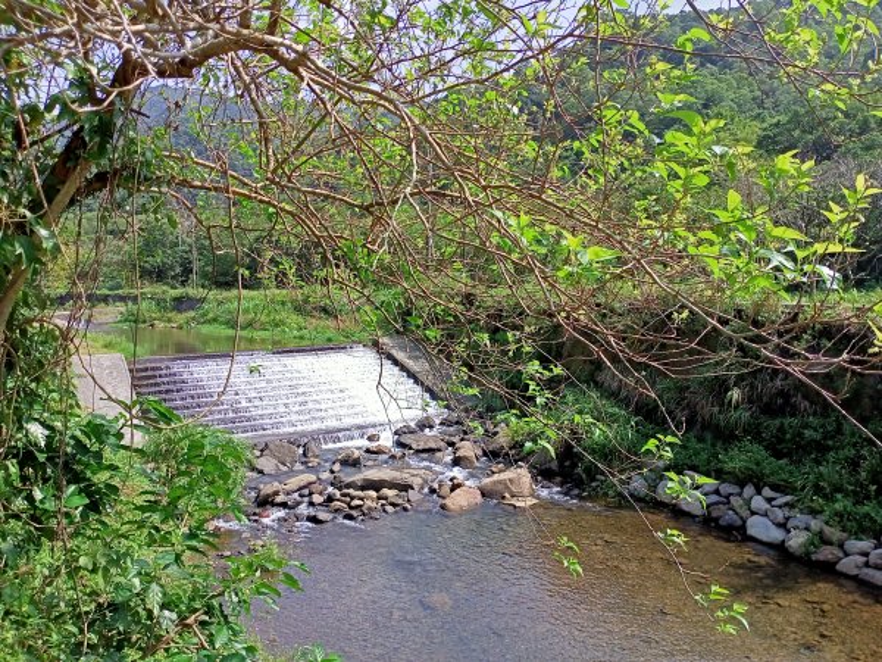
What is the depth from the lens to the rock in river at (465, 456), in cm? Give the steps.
Edges: (465, 440), (465, 468)
Real size across the line of sight ≈ 32.0 cm
Apparent size = 468 − 440 = 28 px
Focal length ≈ 780 px
Depth = focal length × real size ÷ apparent size = 780 × 32.0 ÷ 28 = 891.4 cm
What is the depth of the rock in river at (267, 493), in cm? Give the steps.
Edges: (255, 503), (279, 483)
Real size across the line of sight ≈ 30.1 cm
Apparent size = √((279 − 255)² + (503 − 483)²) = 31 px
Depth = focal length × real size ÷ apparent size = 780 × 30.1 ÷ 31 = 757.4 cm
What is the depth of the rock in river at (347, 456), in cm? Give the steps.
Edges: (335, 458), (362, 458)
Real size across the line of sight ≈ 30.4 cm
Apparent size = 362 − 335 = 27 px
Depth = focal length × real size ÷ apparent size = 780 × 30.4 ÷ 27 = 878.2 cm
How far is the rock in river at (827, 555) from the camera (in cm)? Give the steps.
Edges: (812, 553), (843, 557)
Real size across the line of sight ≈ 25.7 cm
Apparent size = √((843 − 812)² + (557 − 553)²) = 31 px
Depth = focal length × real size ÷ apparent size = 780 × 25.7 ÷ 31 = 646.6 cm
